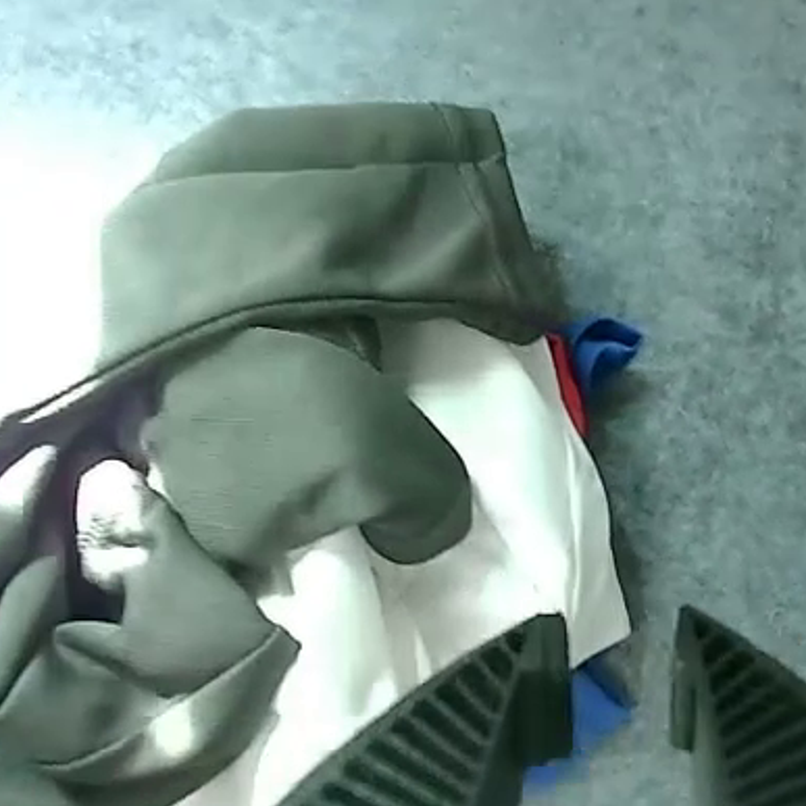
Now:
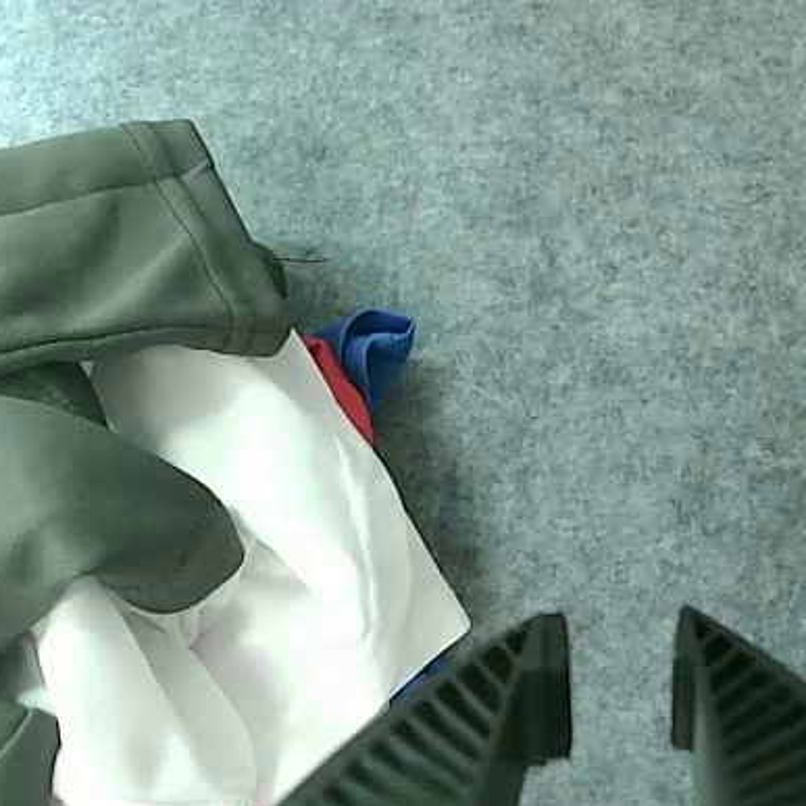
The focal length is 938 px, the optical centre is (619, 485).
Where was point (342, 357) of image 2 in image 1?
[572, 356]
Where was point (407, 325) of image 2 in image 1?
[636, 340]
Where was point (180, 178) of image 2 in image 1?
[477, 164]
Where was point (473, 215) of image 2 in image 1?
[713, 248]
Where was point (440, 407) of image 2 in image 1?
[642, 421]
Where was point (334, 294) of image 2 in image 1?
[565, 292]
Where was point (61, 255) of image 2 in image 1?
[375, 217]
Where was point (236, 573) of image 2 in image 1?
[462, 539]
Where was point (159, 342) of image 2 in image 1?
[445, 315]
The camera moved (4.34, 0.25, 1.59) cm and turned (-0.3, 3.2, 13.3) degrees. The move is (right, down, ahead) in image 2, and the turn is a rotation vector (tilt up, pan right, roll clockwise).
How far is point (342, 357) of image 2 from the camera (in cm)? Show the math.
In image 1: (572, 356)
Lens distortion: small
Without the rotation = (572, 356) rotated by (0.3, -3.2, -13.3) degrees = (490, 371)
Parallax in x = 490 - 342 = 148 px
Pixels from centre = 490 - 619 = -129 px
Depth = (focal length * move right - pixels from centre * move ahead) / parallax = (938 * 4.34 - (-129) * 1.59) / 148 = (4070.92 - (-205.11)) / 148 = 4276.03 / 148 = 28.9 cm
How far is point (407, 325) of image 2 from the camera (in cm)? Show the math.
In image 1: (636, 340)
Lens distortion: small
Without the rotation = (636, 340) rotated by (0.3, -3.2, -13.3) degrees = (550, 341)
Parallax in x = 550 - 407 = 143 px
Pixels from centre = 550 - 619 = -69 px
Depth = (focal length * move right - pixels from centre * move ahead) / parallax = (938 * 4.34 - (-69) * 1.59) / 143 = (4070.92 - (-109.71)) / 143 = 4180.63 / 143 = 29.2 cm
